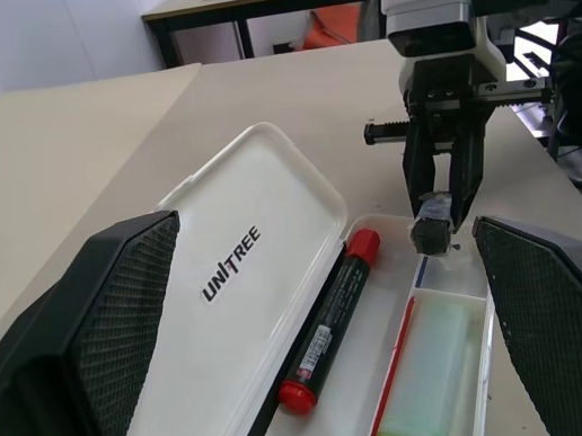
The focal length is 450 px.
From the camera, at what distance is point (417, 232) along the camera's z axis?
0.769ft

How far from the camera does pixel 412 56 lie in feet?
0.822

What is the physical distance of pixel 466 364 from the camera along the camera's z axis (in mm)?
215

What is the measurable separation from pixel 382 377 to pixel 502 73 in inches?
7.35

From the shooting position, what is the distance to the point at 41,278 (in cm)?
36.0

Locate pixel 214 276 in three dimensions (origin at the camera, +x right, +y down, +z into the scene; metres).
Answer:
(-0.038, 0.029, 0.225)

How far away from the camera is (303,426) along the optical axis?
218mm

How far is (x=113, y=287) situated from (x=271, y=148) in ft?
0.736

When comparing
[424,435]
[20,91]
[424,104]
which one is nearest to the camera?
[424,435]

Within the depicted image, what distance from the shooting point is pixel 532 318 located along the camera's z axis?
79 mm

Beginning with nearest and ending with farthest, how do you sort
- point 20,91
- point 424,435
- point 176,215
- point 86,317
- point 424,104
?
point 86,317
point 176,215
point 424,435
point 424,104
point 20,91

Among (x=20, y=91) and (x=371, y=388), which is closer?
(x=371, y=388)

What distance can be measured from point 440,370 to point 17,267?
34.7 centimetres

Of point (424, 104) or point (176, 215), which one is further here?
point (424, 104)

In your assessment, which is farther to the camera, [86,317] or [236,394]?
[236,394]

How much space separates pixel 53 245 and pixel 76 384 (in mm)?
382

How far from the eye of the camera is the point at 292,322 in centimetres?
24.7

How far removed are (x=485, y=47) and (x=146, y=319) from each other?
236 millimetres

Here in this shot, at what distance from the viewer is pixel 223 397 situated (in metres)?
0.205

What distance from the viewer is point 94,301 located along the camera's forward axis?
64mm

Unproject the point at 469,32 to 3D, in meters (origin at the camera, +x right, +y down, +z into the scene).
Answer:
(0.088, -0.091, 0.212)

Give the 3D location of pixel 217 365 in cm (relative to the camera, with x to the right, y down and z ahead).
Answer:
(-3.4, 6.9, 20.9)

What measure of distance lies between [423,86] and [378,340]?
15.2 cm
